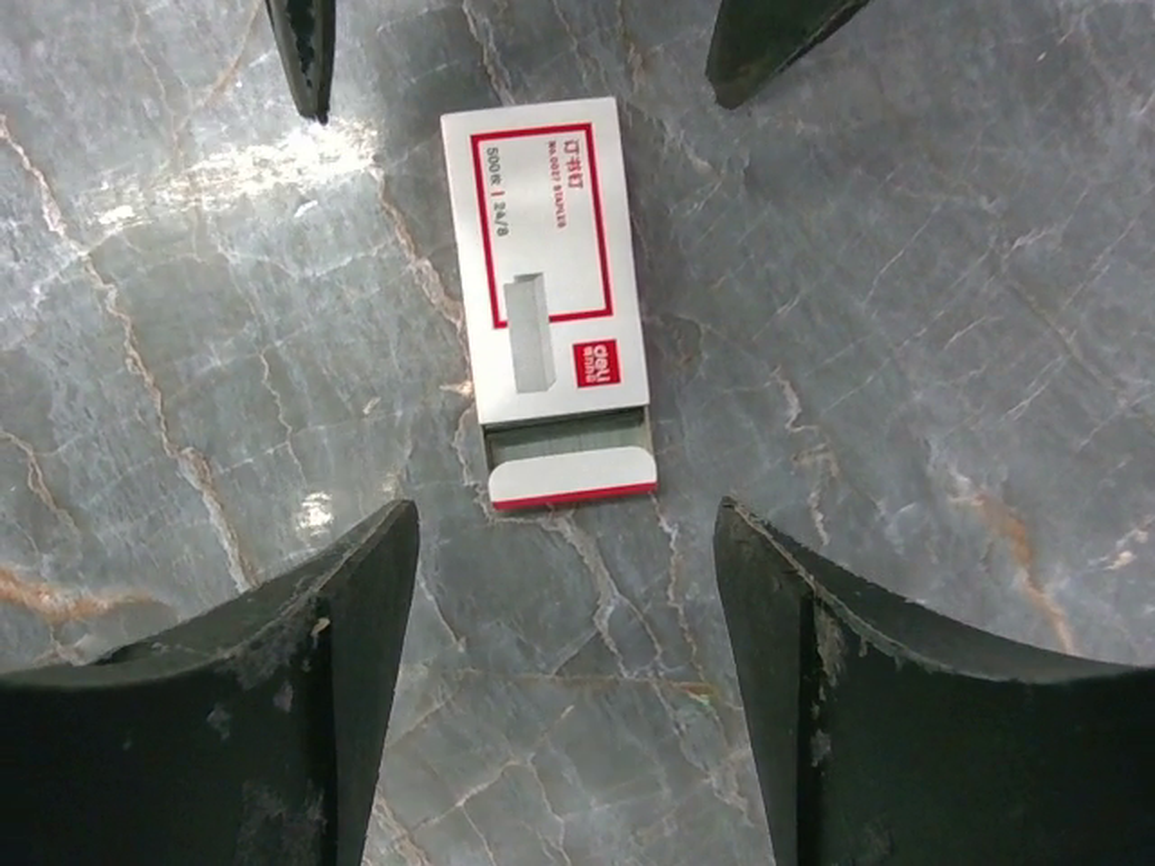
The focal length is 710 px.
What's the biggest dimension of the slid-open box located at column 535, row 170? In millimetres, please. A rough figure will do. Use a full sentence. The overall length of the slid-open box located at column 535, row 170 works out to 87 mm.
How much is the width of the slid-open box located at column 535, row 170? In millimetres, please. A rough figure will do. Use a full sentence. The width across the slid-open box located at column 535, row 170 works out to 38 mm.
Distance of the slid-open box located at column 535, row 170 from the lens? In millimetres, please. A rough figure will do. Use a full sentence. From where the picture was taken, the slid-open box located at column 535, row 170 is about 155 mm away.
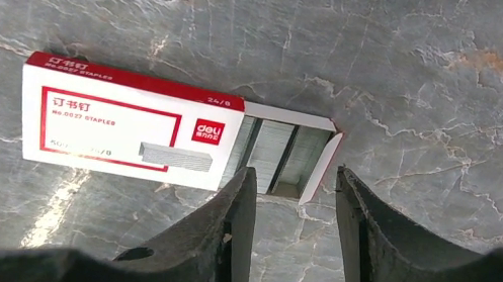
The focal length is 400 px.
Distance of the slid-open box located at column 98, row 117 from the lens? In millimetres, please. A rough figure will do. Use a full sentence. From where the picture was taken, the slid-open box located at column 98, row 117 is about 130 mm away.
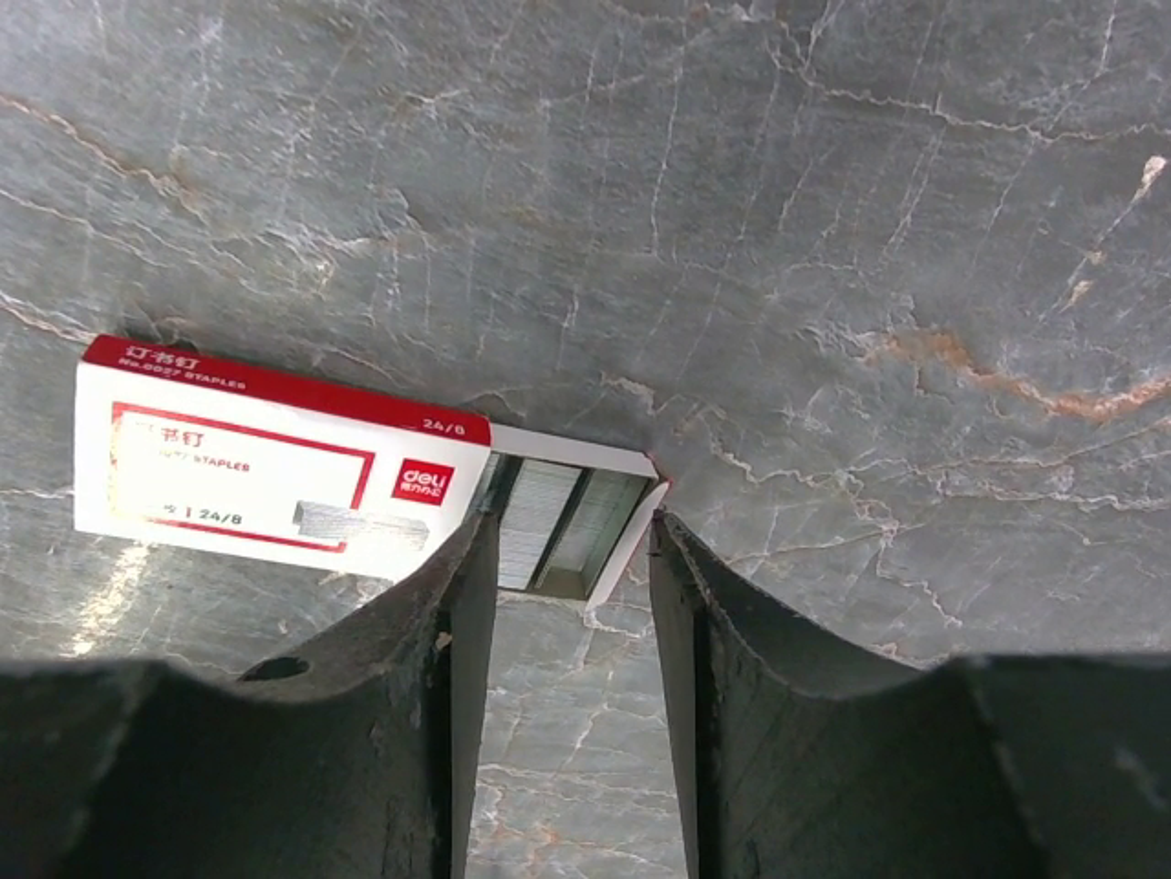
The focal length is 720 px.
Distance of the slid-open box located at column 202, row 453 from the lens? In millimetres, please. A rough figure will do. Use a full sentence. From where the picture was taken, the slid-open box located at column 202, row 453 is about 125 mm away.
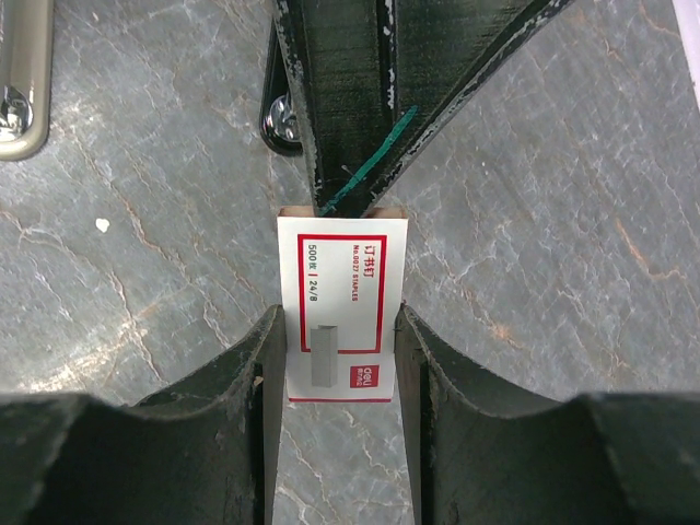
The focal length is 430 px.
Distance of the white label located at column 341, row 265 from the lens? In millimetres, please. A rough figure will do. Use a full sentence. From where the picture was taken, the white label located at column 341, row 265 is about 130 mm away.
